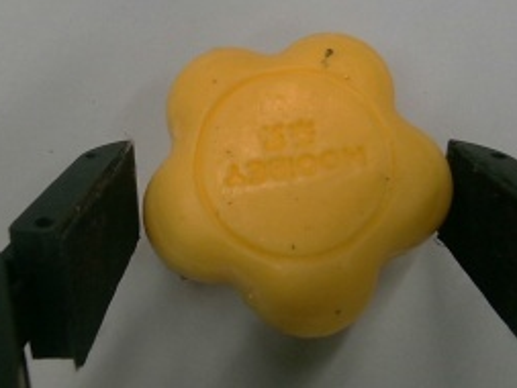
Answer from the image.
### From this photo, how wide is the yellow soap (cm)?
roughly 5.7 centimetres

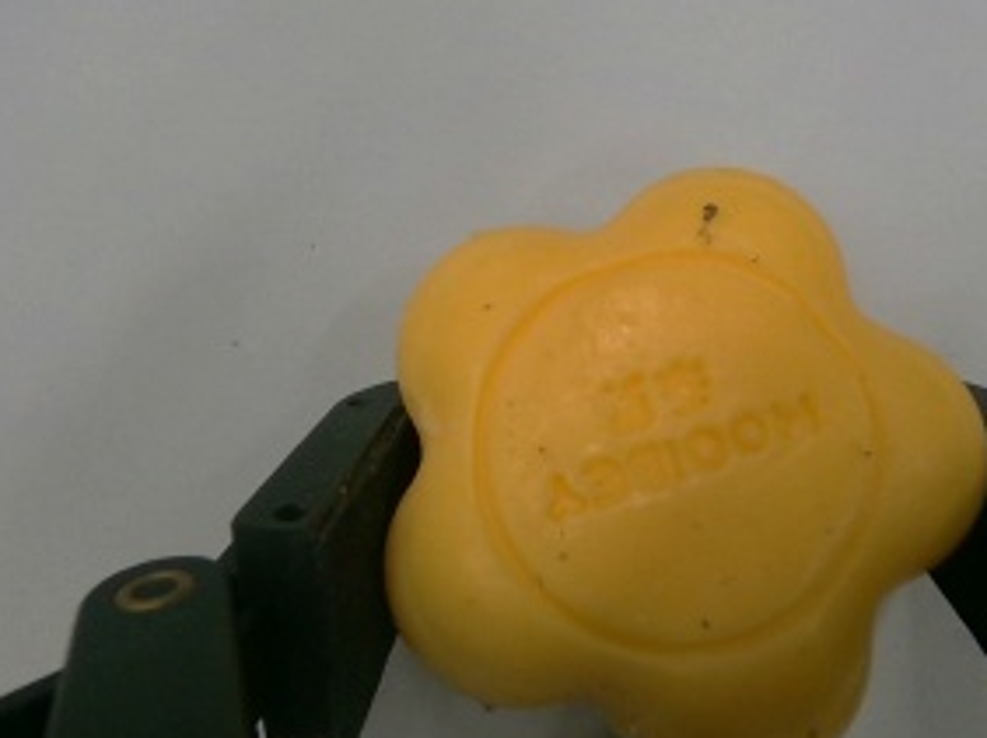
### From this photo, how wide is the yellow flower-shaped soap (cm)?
roughly 5.2 centimetres

